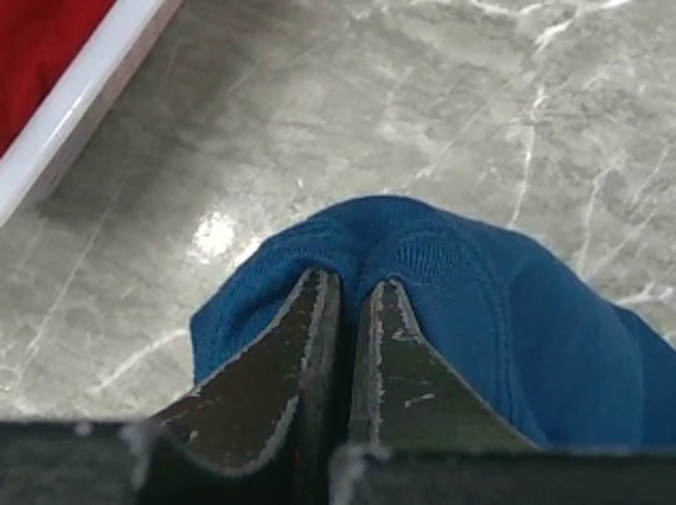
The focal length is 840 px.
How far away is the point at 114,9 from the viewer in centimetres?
28.0

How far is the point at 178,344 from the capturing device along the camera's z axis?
1.217ft

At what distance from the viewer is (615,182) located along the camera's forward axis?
0.376 metres

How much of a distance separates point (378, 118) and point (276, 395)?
0.305 metres

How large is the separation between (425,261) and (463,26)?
0.858ft

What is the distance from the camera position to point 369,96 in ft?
1.263

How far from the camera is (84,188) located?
0.382m

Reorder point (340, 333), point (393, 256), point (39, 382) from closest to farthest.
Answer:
point (340, 333) → point (393, 256) → point (39, 382)

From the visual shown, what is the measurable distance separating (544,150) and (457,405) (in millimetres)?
311

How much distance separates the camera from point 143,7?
28.1 cm

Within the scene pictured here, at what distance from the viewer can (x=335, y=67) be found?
1.271ft

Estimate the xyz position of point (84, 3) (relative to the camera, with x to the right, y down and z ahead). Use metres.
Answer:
(-0.086, -0.085, 0.282)

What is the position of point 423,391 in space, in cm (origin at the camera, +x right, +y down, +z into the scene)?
(0.9, 1.5, 9.1)

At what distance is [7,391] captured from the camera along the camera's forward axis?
37.0cm

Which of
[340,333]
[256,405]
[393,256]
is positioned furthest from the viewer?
[393,256]

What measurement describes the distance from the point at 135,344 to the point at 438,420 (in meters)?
0.306

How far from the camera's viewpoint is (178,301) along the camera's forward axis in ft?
1.226

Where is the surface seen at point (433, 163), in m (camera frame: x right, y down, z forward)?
(0.044, -0.041, 0.379)

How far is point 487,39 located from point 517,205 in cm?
8.2

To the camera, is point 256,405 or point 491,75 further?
point 491,75

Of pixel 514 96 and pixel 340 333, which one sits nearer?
pixel 340 333

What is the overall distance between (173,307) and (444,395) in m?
0.296
